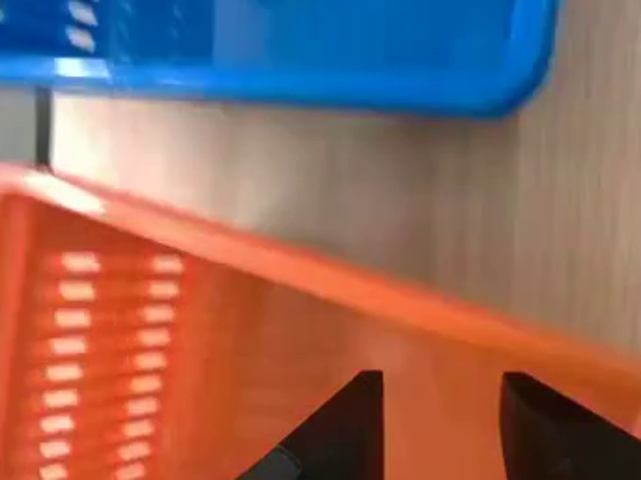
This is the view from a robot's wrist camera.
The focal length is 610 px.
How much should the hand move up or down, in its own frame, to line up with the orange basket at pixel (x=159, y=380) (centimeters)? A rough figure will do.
Down: 3 centimeters
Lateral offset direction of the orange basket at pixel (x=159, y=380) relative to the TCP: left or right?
Left
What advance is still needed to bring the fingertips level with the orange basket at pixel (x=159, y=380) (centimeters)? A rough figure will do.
~6 centimeters
